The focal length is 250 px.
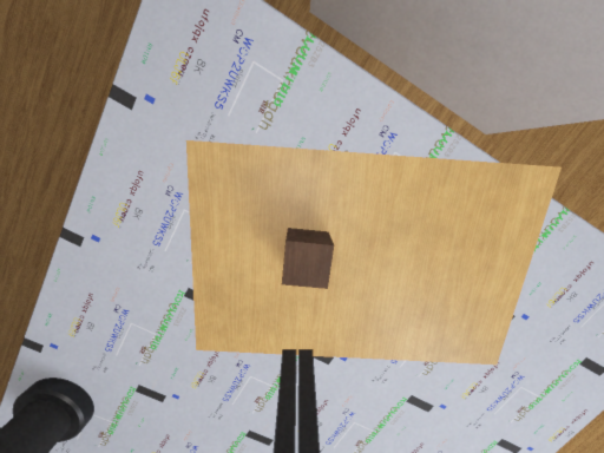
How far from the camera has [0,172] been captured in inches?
37.86

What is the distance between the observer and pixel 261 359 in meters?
0.332

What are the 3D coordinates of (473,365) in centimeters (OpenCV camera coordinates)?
(23.0, 18.6, 33.8)

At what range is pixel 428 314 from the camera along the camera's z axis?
1.038 ft

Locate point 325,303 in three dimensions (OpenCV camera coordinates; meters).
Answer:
(0.028, 0.095, 0.311)

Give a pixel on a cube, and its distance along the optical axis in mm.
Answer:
(307,258), 245 mm

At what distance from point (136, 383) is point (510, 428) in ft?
1.757

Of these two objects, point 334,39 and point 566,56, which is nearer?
point 566,56

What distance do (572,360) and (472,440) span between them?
0.180 m

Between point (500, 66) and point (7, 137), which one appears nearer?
point (500, 66)

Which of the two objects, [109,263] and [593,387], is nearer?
[109,263]

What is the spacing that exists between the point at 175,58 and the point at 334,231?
0.768 feet

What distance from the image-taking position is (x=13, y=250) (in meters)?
1.043

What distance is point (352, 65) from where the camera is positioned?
0.244 metres

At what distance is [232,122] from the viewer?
10.07 inches

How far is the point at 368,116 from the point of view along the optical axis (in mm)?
256

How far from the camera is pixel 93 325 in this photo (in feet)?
1.034

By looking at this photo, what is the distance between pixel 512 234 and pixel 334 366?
27.1 cm
